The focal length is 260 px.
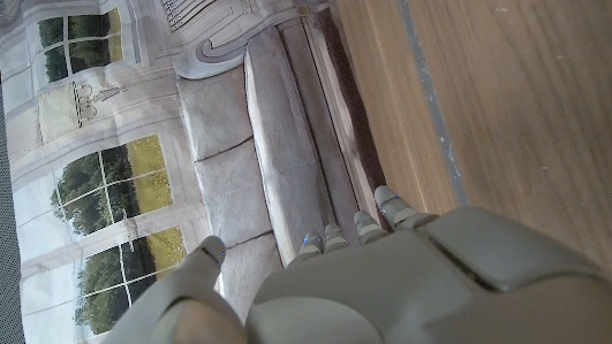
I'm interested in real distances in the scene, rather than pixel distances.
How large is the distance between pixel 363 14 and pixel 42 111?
71.4cm

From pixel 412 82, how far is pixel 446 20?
0.288 feet

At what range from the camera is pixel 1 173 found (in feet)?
3.290

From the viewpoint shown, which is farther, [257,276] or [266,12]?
[266,12]

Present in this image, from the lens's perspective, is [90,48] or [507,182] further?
[90,48]

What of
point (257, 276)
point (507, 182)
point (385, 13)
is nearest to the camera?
point (507, 182)

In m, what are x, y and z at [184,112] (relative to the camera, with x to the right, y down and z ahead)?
(-0.274, -0.123, 0.564)

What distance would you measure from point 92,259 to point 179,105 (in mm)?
352

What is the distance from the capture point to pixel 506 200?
0.184 m

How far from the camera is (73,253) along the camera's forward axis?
0.518 metres

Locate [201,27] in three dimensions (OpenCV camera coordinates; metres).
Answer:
(-0.245, -0.308, 0.593)

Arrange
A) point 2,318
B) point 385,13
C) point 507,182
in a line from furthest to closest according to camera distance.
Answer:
1. point 2,318
2. point 385,13
3. point 507,182

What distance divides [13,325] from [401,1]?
5.051 ft

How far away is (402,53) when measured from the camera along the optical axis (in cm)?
29.3

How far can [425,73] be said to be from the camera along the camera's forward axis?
253 mm

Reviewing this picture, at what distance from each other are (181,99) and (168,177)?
6.58 inches

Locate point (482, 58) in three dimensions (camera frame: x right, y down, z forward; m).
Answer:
(0.112, -0.066, 0.175)

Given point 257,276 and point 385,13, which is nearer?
point 385,13

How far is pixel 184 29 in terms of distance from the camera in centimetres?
60.3

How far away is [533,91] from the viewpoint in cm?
14.4

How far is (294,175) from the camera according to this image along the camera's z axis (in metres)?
0.485

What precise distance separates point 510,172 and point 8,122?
951mm

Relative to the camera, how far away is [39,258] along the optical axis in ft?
1.732
